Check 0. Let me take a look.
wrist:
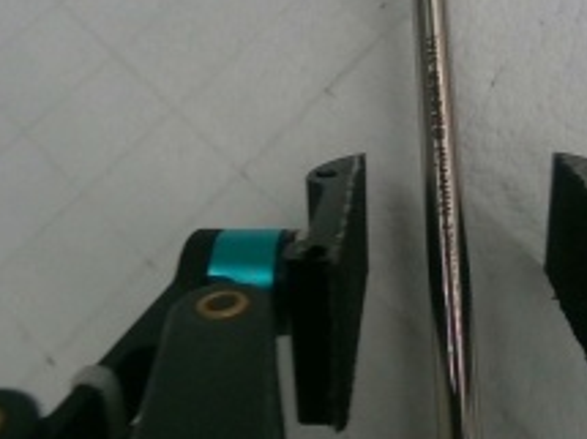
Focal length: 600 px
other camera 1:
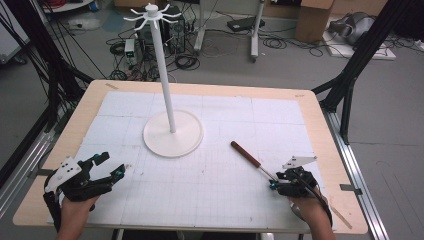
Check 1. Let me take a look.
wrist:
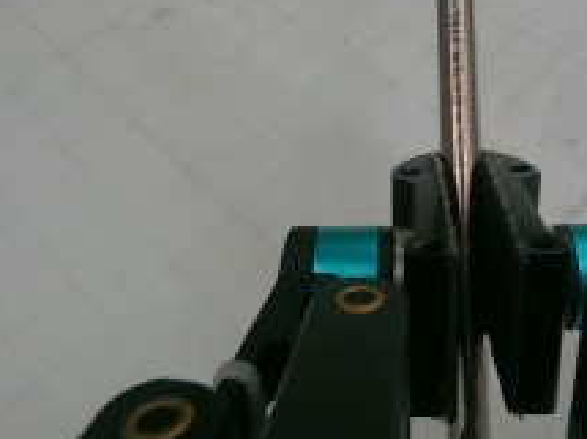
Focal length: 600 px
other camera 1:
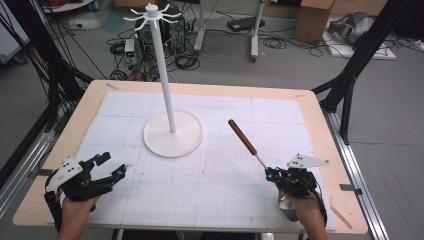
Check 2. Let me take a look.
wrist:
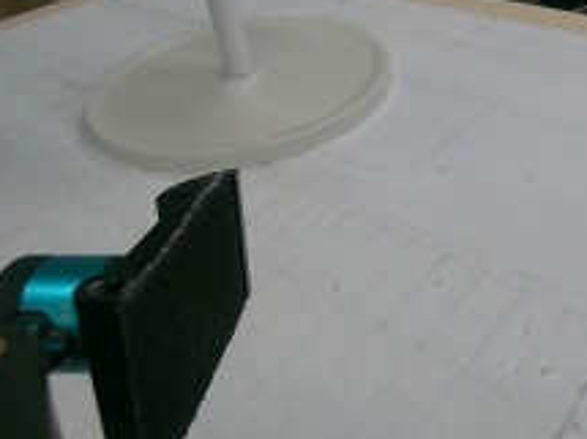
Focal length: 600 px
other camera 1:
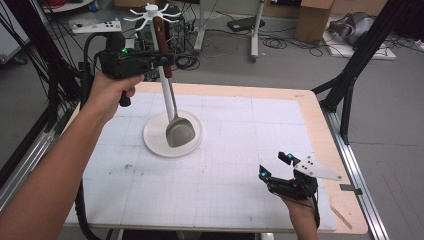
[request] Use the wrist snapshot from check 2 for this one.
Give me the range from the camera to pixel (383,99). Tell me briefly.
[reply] Estimated at 38.3cm.
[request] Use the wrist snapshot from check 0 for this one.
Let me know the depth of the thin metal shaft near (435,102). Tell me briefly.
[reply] Maybe 9.3cm.
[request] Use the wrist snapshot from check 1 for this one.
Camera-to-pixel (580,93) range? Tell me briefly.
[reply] The depth is 18.2cm.
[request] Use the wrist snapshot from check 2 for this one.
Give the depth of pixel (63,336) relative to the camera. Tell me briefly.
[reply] It's roughly 8.0cm from the lens.
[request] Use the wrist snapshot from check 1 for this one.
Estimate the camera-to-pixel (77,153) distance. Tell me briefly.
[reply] 22.3cm.
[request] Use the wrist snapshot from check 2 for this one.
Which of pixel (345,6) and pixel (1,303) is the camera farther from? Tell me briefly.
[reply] It's pixel (345,6).
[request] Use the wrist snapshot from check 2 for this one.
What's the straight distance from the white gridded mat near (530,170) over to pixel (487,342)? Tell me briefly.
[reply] 11.8cm
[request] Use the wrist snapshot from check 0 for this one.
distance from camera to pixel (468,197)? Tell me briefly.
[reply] 11.0cm from the camera.
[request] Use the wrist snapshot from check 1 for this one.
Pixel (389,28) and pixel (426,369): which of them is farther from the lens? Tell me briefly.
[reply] I think pixel (389,28).
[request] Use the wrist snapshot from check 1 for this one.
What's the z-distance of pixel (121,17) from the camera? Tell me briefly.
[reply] Estimated at 26.1cm.
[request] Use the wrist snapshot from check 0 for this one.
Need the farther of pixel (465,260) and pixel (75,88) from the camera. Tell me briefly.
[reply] Pixel (75,88) is deeper.
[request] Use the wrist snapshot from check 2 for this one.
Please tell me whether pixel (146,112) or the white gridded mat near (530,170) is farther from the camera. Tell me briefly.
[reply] Pixel (146,112), I'd say.
